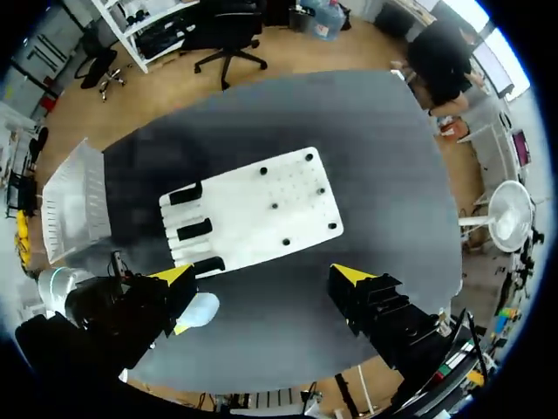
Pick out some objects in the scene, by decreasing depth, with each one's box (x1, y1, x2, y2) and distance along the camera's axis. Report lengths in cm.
1. white plastic board: [160, 148, 344, 271], 29.6 cm
2. translucent white plastic object: [177, 292, 220, 327], 13.7 cm

